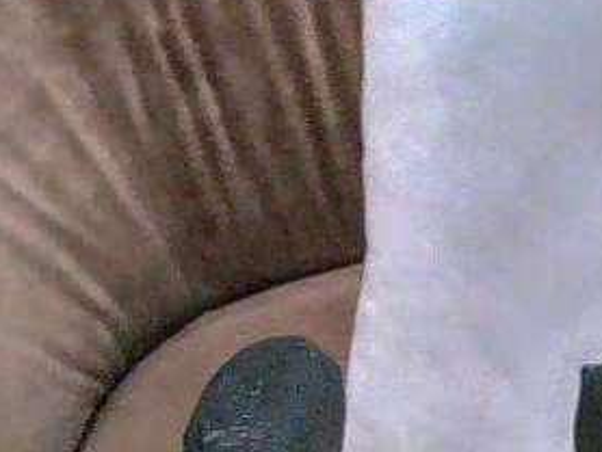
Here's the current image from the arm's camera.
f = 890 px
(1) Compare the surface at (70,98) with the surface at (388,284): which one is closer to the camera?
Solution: the surface at (388,284)
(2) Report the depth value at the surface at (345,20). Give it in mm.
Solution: about 739 mm
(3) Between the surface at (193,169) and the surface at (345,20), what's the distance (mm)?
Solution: about 174 mm
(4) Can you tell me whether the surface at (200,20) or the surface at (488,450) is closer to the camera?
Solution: the surface at (488,450)
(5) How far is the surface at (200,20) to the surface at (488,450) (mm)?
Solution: about 408 mm
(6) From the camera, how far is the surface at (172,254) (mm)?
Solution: about 760 mm
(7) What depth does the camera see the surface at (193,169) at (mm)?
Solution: about 742 mm
